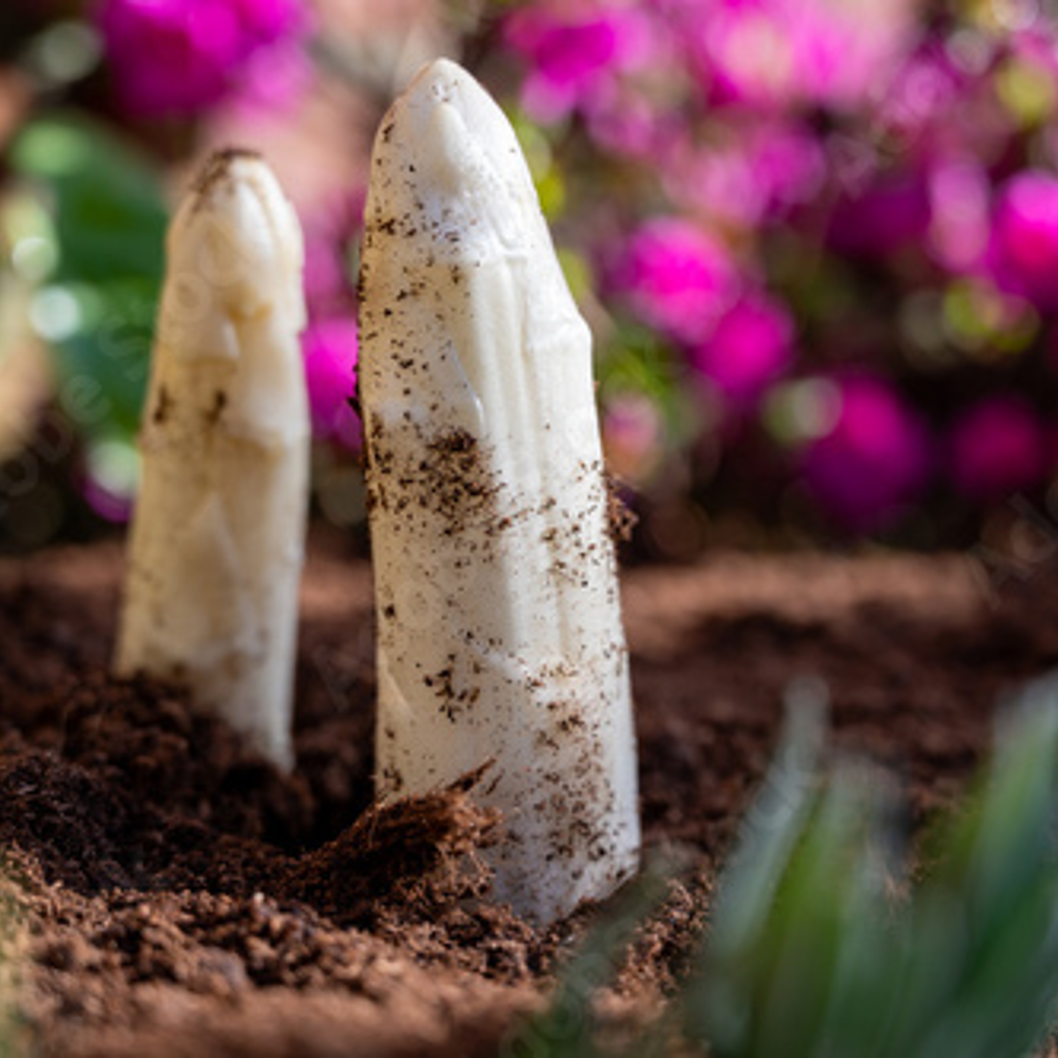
<question>So which is further, the shorter asparagus spear at column 223, row 459 or point column 1040, row 58?</question>
<answer>point column 1040, row 58</answer>
<question>depth of the white asparagus spear at column 487, row 506
(Unit: inches)</question>
<answer>11.0</answer>
<question>Range to point column 548, row 366 in inches?</question>
<answer>11.1</answer>
<question>How far off is point column 614, row 843 from whoever took this picture in inches?</question>
<answer>11.5</answer>
<question>distance camera point column 417, row 719
(Unit: inches)</question>
<answer>11.3</answer>
